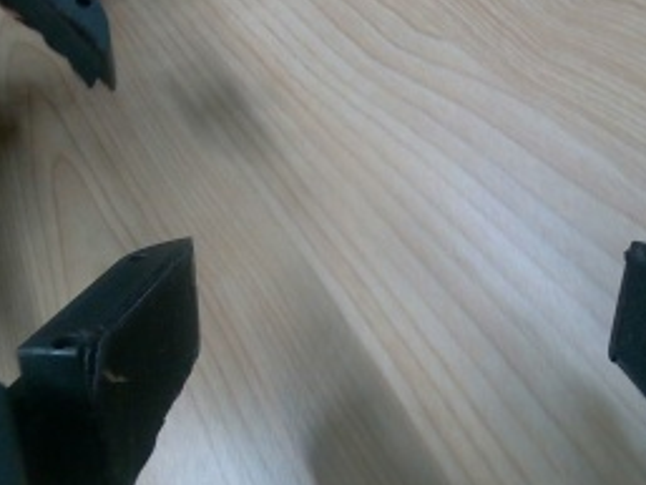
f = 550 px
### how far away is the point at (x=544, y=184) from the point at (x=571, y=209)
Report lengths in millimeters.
Looks like 10 millimeters.

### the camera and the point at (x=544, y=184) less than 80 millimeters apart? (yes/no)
No.

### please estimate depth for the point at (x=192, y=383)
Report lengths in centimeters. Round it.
Its depth is about 14 centimeters.

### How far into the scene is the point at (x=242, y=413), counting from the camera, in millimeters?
Estimated at 128 millimeters.

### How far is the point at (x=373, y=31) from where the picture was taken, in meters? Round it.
The camera is 0.19 meters from the point at (x=373, y=31).

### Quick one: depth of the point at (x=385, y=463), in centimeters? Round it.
The depth is 11 centimeters.

